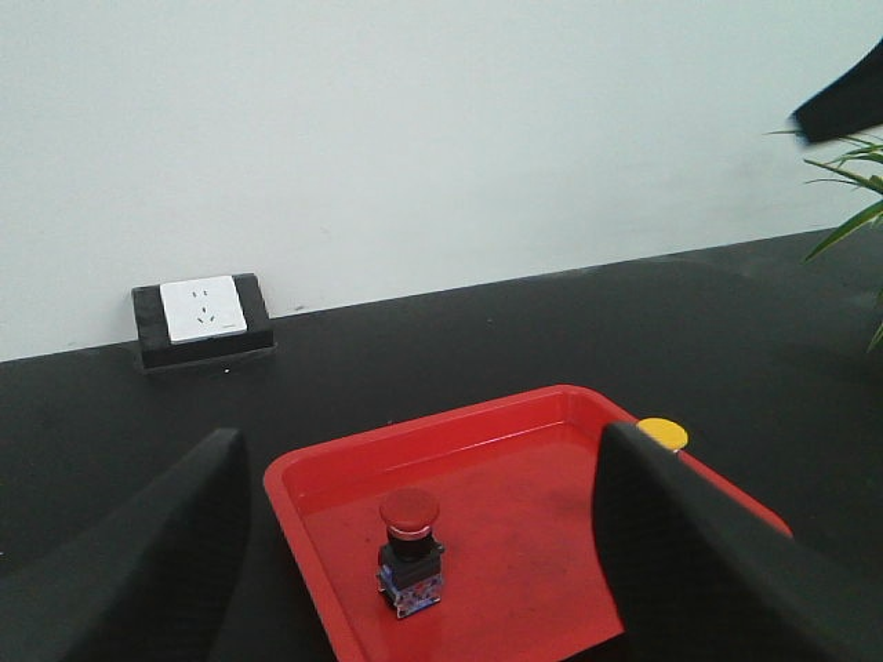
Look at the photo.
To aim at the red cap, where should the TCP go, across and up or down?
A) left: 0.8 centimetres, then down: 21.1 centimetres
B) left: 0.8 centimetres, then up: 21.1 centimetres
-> A
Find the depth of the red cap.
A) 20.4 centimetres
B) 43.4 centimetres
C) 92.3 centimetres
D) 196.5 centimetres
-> B
